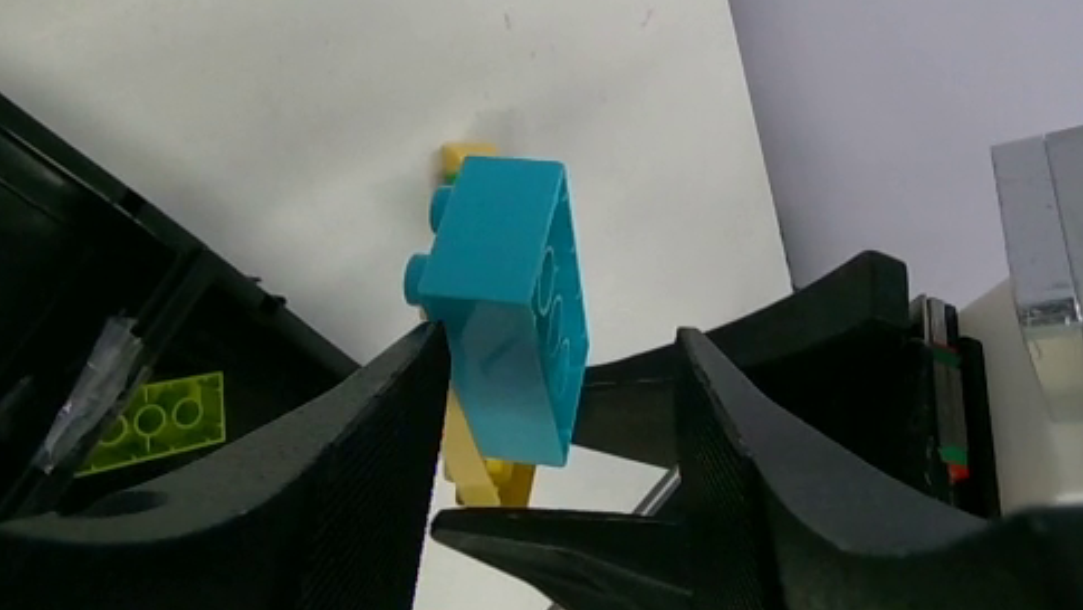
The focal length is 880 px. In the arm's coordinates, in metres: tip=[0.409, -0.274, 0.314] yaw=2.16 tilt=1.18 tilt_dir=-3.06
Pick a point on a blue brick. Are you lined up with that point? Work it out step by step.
Blue brick: pixel (514, 307)
Going straight down, the gripper lands at: (549, 336)
Error right in the picture ≈ -0.014 m
Error up in the picture ≈ 0.004 m
Picture right, in the arm's axes = (cos(yaw), sin(yaw)) = (cos(2.16), sin(2.16)) = (-0.556, 0.831)
Picture up, in the arm's axes = (-sin(yaw), cos(yaw)) = (-0.831, -0.556)
Move = error right × picture right + error up × picture up = -0.014 × (-0.556, 0.831) + 0.004 × (-0.831, -0.556) = (0.004, -0.014) m
Target = tip + move = (0.409, -0.274) + (0.004, -0.014) = (0.413, -0.288) m
Distance to move = √(0.004² + (-0.014)²) = 0.015 m
Lined up (within 0.02 m)? 0.015 < 0.02, so yes
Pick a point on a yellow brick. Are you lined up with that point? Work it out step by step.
Yellow brick: pixel (481, 477)
Going straight down, the gripper lands at: (549, 336)
Error right in the picture ≈ 0.021 m (as if seen from straight overhead; perspective puts the point's pixel left of the landing spot)
Error up in the picture ≈ -0.033 m
Picture right, in the arm's axes = (cos(yaw), sin(yaw)) = (cos(2.16), sin(2.16)) = (-0.556, 0.831)
Picture up, in the arm's axes = (-sin(yaw), cos(yaw)) = (-0.831, -0.556)
Move = error right × picture right + error up × picture up = 0.021 × (-0.556, 0.831) + (-0.033) × (-0.831, -0.556) = (0.016, 0.036) m
Target = tip + move = (0.409, -0.274) + (0.016, 0.036) = (0.425, -0.238) m
Distance to move = √(0.016² + 0.036²) = 0.039 m
Lined up (within 0.02 m)? 0.039 ≥ 0.02, so no
